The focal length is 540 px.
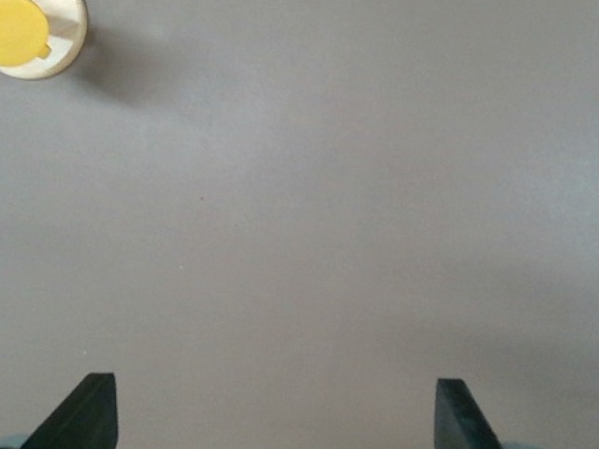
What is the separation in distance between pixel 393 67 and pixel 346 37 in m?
0.062

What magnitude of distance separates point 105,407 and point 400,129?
497mm

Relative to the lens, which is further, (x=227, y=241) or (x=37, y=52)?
(x=227, y=241)

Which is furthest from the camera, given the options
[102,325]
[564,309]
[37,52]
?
[102,325]

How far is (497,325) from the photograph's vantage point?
0.599 meters

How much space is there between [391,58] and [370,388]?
36.9 cm

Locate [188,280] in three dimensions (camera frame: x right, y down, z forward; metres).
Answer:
(-0.127, 0.063, 0.626)

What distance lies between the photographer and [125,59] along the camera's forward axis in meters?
0.612

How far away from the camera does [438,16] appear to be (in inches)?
22.76

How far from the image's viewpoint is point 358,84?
0.592 meters

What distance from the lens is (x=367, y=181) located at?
59.9cm

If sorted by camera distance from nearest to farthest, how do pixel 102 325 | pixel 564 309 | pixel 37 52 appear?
pixel 37 52
pixel 564 309
pixel 102 325

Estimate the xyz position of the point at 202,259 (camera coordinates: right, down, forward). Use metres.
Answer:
(-0.110, 0.039, 0.622)

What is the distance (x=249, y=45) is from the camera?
0.598 m

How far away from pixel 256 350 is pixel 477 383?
250mm

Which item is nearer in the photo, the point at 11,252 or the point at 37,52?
the point at 37,52

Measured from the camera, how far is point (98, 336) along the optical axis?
64.0cm

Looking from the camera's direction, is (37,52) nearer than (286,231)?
Yes

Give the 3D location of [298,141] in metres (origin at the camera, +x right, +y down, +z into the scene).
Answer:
(-0.001, -0.092, 0.602)

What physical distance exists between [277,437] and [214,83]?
1.343 ft

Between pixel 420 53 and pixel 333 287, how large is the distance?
27.5cm

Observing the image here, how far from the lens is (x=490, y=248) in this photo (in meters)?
0.593

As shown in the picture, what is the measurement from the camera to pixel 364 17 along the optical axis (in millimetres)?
585
